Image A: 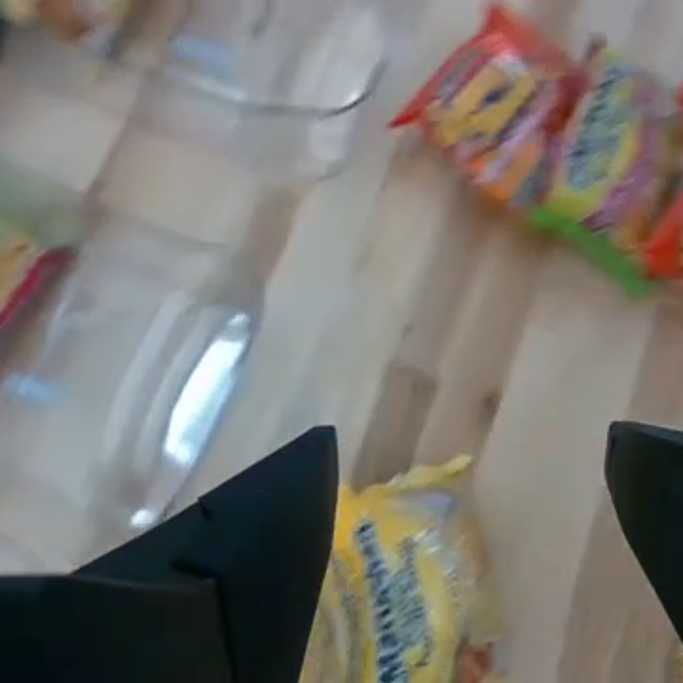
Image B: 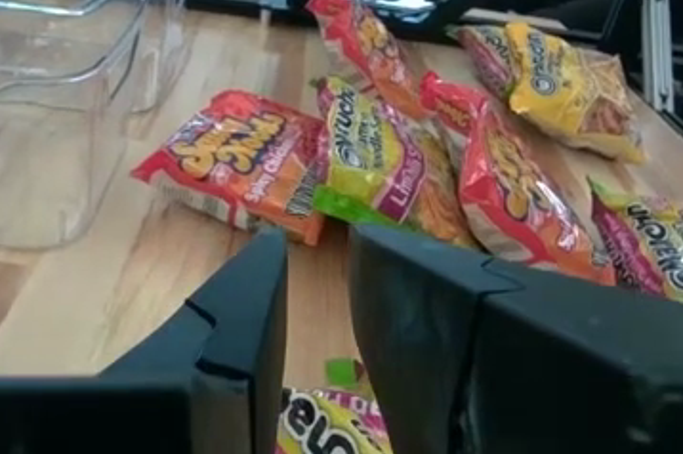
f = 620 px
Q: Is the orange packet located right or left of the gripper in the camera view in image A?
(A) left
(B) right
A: B
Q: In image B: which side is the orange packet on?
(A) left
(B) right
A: A
